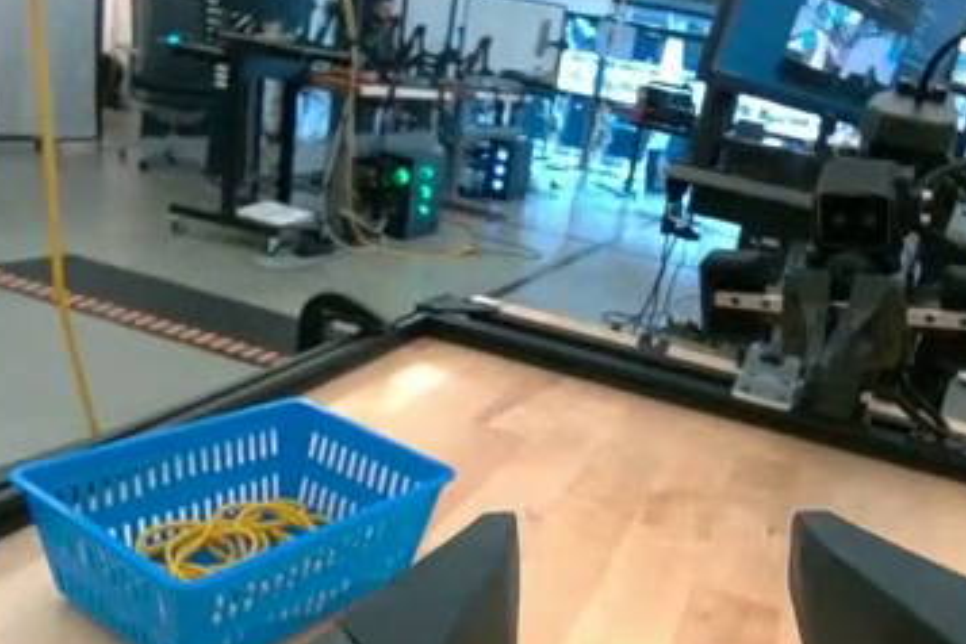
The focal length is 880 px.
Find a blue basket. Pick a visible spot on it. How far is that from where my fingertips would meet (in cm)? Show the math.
Where the fingertips would meet: pixel (656, 568), depth ≈ 11.0 cm
Blue basket: pixel (277, 450), depth ≈ 45.4 cm
Forward = object depth − fingertip depth = 45.4 − 11.0 = 34.4 cm
Right of the fingertips ≈ -16.5 cm
Down from the fingertips ≈ -0.1 cm
Total distance = √(forward² + right² + down²) = √(34.4² + (-16.5)² + (-0.1)²) = 38.2 cm
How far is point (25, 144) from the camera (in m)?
5.51
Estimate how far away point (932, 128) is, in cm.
54.9
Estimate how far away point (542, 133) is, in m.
5.30
